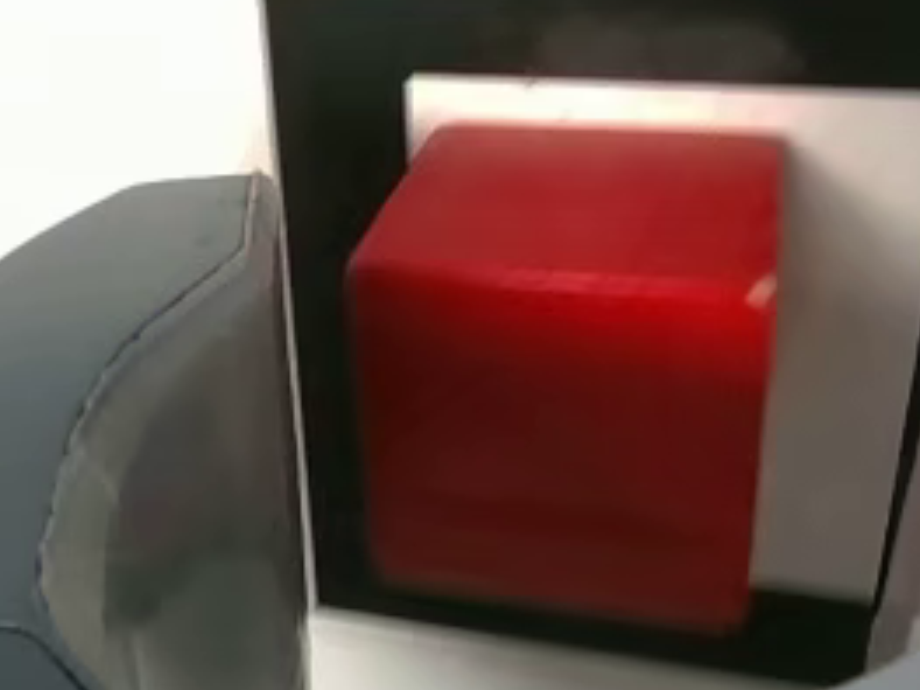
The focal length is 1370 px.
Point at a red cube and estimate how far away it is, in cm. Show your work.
Pixel: (564, 288)
Edge pixels: (354, 363), (766, 384)
Size in pixels = √((766 - 354)² + (384 - 363)²) = 413 px
Physical size ≈ 3.9 cm
Distance = focal length × physical size / size in pixels = 1370 × 3.9 / 413 = 12.9 cm
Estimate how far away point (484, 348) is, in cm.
13.1
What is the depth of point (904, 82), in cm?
14.7
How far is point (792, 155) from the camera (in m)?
0.155
